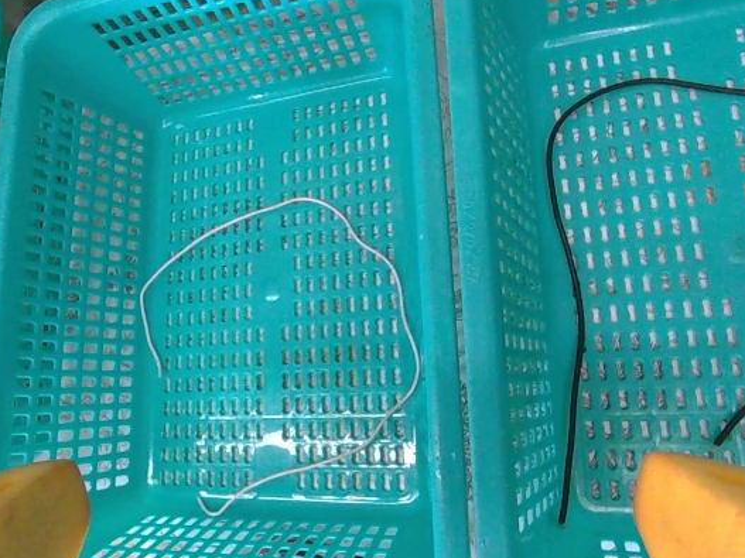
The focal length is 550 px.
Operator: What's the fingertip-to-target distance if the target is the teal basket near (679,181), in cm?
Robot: 28.6 centimetres
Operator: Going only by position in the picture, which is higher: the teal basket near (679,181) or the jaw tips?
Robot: the teal basket near (679,181)
